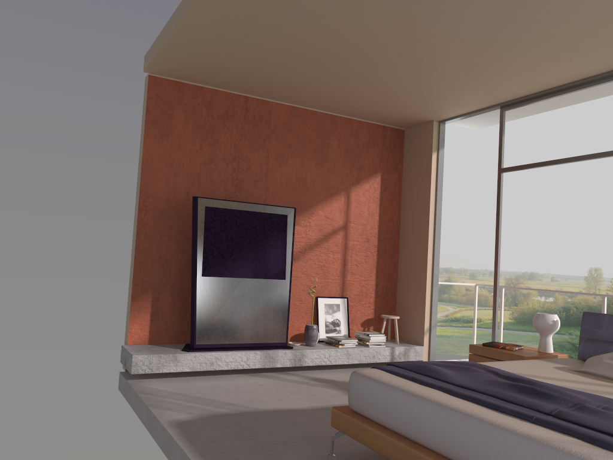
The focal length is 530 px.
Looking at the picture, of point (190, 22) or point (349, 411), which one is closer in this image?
point (349, 411)

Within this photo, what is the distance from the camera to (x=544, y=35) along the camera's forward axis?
4.26 meters

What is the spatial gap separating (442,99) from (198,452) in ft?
14.7

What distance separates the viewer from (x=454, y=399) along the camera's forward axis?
2.77 m

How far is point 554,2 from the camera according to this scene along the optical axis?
12.3ft

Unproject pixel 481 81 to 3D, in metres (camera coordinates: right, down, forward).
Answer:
(1.76, -1.50, 5.35)

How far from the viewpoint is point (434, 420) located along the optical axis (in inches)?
106

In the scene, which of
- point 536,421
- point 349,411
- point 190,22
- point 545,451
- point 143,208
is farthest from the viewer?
point 143,208

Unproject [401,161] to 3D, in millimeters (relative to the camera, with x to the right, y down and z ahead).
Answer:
(1316, -944, 7315)

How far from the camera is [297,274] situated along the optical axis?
6493mm

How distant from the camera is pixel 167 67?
18.0 ft

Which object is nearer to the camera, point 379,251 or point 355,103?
point 355,103

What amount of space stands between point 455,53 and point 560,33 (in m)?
0.86

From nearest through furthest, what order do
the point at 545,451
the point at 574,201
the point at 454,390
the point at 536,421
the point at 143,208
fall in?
the point at 545,451
the point at 536,421
the point at 454,390
the point at 143,208
the point at 574,201

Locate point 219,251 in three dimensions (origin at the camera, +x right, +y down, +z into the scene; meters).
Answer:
(-0.91, 0.22, 5.58)

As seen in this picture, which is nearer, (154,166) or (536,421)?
(536,421)

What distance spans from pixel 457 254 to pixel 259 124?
1831cm

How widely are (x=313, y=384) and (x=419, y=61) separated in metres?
3.32

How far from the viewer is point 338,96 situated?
6112 millimetres

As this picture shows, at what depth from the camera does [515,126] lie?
22940mm

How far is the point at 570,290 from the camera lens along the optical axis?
2207 centimetres

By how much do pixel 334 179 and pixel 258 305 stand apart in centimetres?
200

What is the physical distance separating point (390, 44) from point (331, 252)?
2.89m
